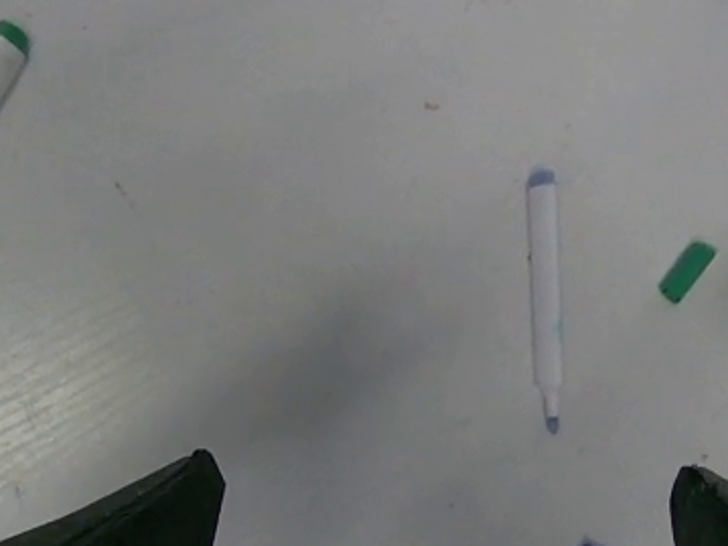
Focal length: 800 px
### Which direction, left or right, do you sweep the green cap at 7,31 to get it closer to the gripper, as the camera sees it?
Right.

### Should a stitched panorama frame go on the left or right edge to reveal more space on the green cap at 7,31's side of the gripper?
Left.

